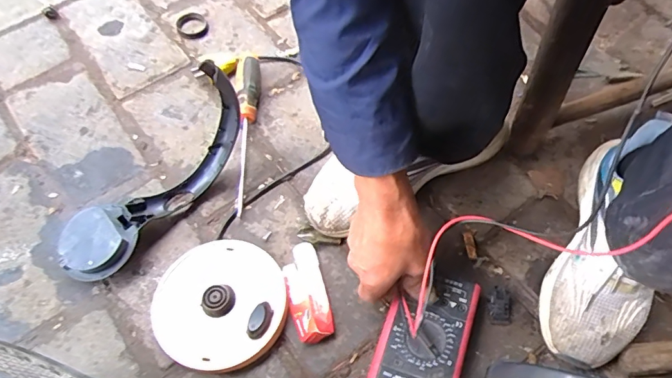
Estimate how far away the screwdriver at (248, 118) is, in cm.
58.3
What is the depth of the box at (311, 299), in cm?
49.7
